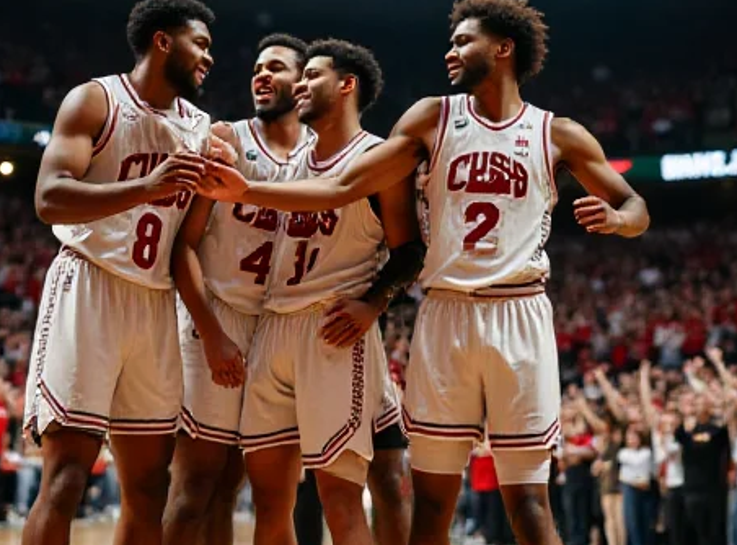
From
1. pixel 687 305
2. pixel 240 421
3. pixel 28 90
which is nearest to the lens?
pixel 240 421

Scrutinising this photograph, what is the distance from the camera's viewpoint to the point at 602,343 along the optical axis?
19.8m

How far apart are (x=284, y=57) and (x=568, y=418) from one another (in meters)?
9.56

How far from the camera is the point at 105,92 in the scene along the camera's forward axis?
3895 mm

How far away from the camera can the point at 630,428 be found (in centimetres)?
1216

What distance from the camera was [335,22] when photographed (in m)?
27.6

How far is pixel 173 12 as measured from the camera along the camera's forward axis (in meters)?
4.03

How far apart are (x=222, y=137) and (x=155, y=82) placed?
1.75ft

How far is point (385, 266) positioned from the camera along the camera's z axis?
14.0ft

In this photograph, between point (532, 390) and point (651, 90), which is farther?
point (651, 90)

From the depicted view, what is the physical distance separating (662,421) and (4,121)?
14.6 metres

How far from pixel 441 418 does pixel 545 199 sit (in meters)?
0.89

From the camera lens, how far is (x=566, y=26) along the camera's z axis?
2733 centimetres

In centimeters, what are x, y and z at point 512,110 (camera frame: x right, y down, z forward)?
(53, -60, 424)

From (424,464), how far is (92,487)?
1427 cm

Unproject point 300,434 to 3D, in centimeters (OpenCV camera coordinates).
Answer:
(-24, 59, 409)

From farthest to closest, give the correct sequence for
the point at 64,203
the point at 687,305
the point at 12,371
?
the point at 687,305
the point at 12,371
the point at 64,203

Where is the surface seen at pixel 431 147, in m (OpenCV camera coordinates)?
(0.23, -0.46, 4.19)

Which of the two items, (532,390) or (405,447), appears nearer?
(532,390)

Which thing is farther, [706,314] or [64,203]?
[706,314]

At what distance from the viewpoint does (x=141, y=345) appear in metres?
3.81

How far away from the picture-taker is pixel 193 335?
4.40 metres

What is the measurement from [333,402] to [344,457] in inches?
7.9
